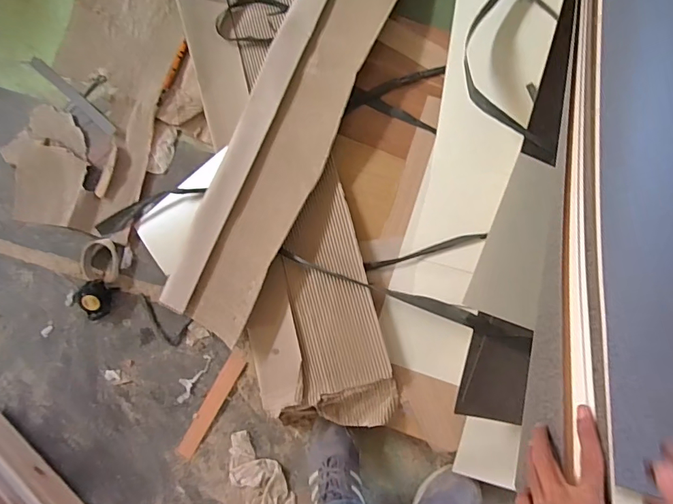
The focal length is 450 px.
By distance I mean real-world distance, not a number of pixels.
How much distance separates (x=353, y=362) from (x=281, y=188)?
34.9cm

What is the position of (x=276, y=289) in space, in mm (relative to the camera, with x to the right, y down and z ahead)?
(-111, 70, 826)

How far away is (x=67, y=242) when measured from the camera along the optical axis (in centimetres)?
92.9

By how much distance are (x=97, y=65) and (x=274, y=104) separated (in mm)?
407

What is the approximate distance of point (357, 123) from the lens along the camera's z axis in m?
0.83

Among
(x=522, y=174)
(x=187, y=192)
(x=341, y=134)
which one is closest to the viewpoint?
(x=522, y=174)

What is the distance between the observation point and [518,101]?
77.9 centimetres

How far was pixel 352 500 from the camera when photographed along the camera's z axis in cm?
80.3

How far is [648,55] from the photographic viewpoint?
2.408 ft

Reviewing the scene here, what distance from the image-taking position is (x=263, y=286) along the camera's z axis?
2.688 ft

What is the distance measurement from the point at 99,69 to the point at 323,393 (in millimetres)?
806

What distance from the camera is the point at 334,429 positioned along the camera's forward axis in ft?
2.77

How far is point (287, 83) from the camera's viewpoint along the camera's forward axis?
851 millimetres

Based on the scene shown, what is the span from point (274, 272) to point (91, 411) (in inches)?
19.96

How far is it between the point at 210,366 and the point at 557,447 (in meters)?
0.68

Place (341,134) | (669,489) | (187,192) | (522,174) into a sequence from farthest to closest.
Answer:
(187,192), (341,134), (522,174), (669,489)

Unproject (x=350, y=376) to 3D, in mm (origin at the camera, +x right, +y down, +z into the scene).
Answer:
(25, 227, 807)

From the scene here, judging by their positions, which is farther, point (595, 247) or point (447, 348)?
point (447, 348)

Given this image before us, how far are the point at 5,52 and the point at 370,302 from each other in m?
0.94

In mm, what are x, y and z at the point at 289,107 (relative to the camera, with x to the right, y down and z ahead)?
(-90, -278, 855)

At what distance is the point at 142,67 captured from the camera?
0.92 meters

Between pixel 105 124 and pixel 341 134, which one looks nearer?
pixel 341 134
